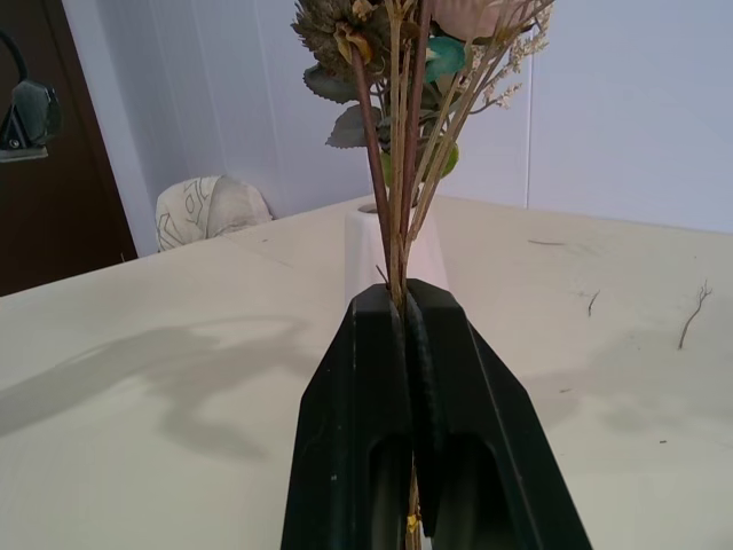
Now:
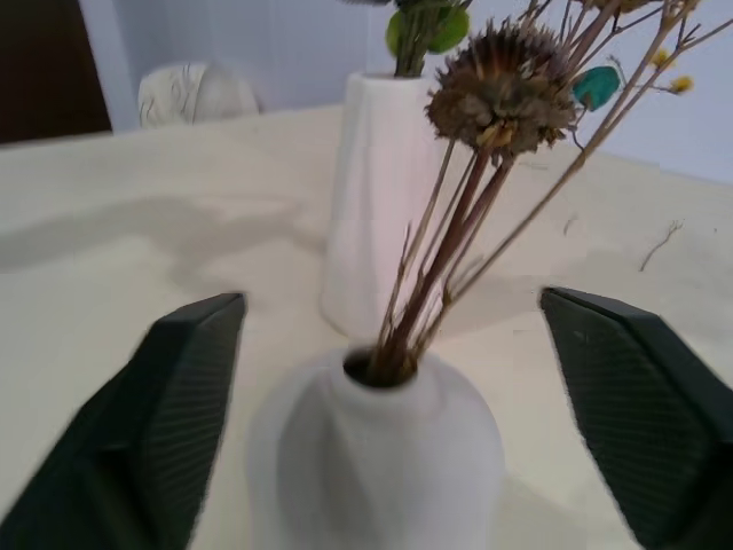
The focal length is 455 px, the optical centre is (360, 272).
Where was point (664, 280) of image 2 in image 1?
[707, 356]
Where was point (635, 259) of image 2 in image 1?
[669, 335]
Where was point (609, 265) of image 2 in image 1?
[643, 346]
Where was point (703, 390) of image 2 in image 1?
on the gripper
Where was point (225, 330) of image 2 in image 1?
on the gripper
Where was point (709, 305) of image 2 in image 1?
out of view
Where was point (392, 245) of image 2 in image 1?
hidden
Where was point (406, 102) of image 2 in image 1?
hidden
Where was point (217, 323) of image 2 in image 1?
on the gripper
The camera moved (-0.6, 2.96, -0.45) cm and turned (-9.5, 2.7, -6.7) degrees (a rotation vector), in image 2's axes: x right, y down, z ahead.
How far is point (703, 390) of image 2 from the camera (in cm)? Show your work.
Match in image 1: it moves with the camera, so can't triangulate
Depth ≈ 6.2 cm
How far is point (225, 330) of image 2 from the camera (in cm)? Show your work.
Match in image 1: it moves with the camera, so can't triangulate
Depth ≈ 8.8 cm
